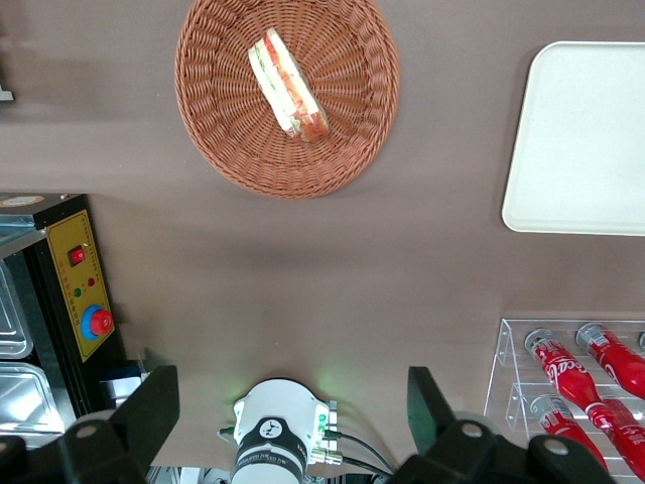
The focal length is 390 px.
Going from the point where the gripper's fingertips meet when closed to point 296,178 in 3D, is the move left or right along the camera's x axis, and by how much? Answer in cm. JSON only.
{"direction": "left", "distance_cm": 2.9}

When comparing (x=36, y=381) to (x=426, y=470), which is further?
(x=36, y=381)

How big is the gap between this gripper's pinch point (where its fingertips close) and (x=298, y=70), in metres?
0.416

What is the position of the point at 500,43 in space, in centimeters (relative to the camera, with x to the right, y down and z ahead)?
(23.4, -27.2, 51.9)

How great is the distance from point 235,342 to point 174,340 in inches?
4.51

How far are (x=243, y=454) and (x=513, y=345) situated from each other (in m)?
0.495

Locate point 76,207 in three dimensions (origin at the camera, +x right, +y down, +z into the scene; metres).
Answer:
(-0.384, -0.062, 0.599)

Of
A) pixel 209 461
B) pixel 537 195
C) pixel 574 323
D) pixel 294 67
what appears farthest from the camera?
pixel 209 461

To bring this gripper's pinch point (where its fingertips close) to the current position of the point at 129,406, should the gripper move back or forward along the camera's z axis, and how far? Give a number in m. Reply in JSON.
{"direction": "back", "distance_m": 0.046}

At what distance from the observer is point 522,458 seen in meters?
0.099

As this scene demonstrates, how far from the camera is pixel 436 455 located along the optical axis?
0.304 feet

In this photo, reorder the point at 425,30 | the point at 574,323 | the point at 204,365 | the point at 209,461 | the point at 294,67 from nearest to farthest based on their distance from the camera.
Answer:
the point at 294,67, the point at 425,30, the point at 574,323, the point at 204,365, the point at 209,461

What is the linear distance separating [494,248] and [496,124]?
0.194 m

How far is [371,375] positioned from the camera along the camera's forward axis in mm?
737

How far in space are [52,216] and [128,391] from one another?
0.334 metres

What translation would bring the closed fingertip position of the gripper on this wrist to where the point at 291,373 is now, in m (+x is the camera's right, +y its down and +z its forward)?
(-0.052, 0.188, 0.581)

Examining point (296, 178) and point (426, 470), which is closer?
point (426, 470)

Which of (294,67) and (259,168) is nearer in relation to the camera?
(294,67)

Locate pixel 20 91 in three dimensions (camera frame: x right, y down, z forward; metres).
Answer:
(-0.449, -0.230, 0.574)

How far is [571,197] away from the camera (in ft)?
1.935

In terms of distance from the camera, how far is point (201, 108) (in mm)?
541

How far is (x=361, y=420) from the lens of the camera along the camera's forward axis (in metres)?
0.782

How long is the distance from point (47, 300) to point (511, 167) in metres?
0.702

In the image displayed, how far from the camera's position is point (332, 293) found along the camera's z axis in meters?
0.675

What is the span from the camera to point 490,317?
2.221ft

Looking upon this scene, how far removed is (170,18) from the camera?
52.8 cm

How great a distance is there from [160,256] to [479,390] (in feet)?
2.071
